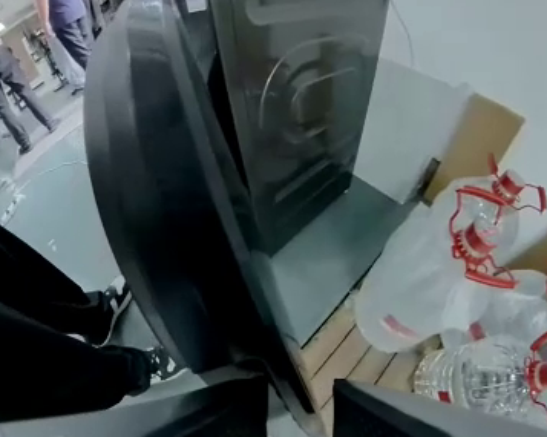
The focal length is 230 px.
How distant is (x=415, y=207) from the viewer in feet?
2.887

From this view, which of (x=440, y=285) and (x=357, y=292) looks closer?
(x=440, y=285)

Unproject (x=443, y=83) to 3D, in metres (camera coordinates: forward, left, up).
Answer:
(0.523, -0.451, 0.400)

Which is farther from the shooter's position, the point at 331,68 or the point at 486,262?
the point at 331,68

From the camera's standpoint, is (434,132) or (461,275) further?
(434,132)

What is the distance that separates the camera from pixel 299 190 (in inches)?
26.41

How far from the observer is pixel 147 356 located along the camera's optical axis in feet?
1.834

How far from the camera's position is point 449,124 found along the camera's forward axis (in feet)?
2.073

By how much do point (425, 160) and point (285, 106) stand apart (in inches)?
22.10

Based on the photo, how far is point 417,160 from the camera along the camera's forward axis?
0.728 metres

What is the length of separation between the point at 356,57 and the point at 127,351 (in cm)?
94.7

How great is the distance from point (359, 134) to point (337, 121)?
17.0cm

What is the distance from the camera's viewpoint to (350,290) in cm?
69.8

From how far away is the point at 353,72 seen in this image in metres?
0.527

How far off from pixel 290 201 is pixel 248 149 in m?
0.250

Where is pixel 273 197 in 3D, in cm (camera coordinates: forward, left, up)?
(59.7, 0.0, 5.5)

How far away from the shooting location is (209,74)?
1.094 ft

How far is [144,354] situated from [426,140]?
109.2cm

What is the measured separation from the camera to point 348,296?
0.701m

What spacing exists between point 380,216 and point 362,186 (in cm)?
16.8

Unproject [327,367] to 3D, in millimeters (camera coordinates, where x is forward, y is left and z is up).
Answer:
(609, -163, -460)
